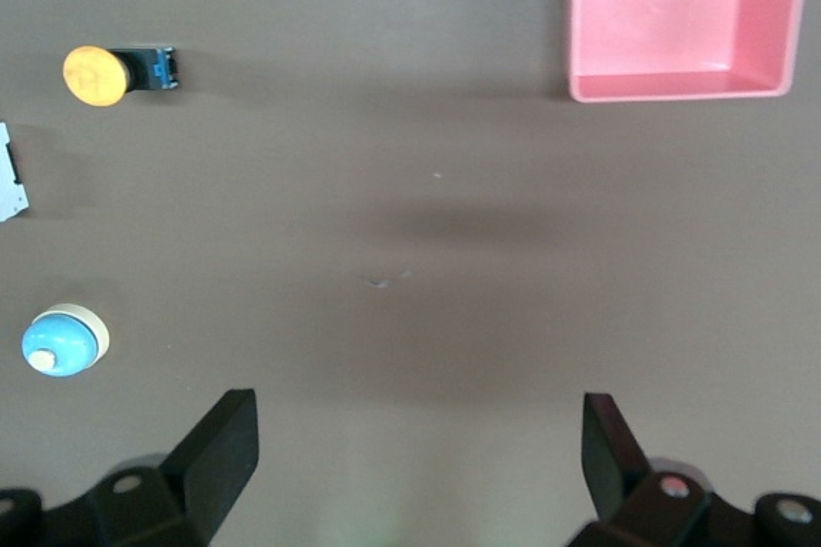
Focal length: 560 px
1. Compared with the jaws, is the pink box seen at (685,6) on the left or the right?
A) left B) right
B
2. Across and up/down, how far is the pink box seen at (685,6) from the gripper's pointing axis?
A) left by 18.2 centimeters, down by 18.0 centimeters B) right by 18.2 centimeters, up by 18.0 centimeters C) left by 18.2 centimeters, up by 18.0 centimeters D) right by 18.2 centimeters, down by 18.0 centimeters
B
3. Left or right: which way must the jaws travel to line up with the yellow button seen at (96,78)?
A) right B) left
B
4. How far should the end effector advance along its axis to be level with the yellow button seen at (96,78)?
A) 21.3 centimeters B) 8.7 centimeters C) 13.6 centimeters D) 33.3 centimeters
A
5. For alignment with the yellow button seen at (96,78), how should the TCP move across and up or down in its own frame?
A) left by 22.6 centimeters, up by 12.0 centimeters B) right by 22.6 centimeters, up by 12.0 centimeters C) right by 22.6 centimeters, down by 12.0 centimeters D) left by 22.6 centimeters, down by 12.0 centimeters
A
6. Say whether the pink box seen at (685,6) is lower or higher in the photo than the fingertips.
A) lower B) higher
B
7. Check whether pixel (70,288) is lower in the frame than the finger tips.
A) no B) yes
A
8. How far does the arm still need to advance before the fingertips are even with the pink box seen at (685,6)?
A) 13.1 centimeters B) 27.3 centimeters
B
